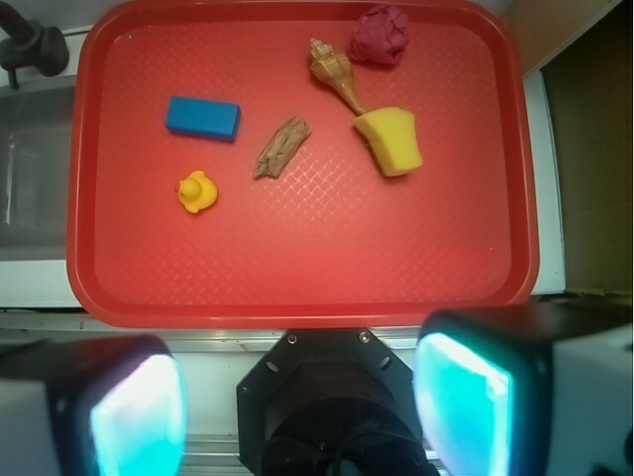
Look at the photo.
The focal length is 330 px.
Between the duck seen at (197,191) and point (484,120), what's the distance? A rough figure will do. Spell it out.

Twenty-seven centimetres

Need the farther of point (381,295) and point (343,413) from the camera.

Point (381,295)

Where along the depth axis is the duck seen at (197,191), counting from the camera? A rough figure will do. Spell it out.

Twenty-seven centimetres

Point (572,76) is how far from the camera? A rough figure will do. Spell it out.

Twenty-nine centimetres

distance from camera to point (170,180)? A rough figure will do. Spell it out.

Twenty-eight centimetres

camera to point (136,70) distance pls
A rough figure will do. Spell it out.

Twenty-nine centimetres

How far does the camera sit from point (484,120)? A rough figure will do. Spell it out.

Thirty centimetres

Distance, point (219,396) to point (170,180)? A rough figure will do. Spell it out.

Nineteen centimetres

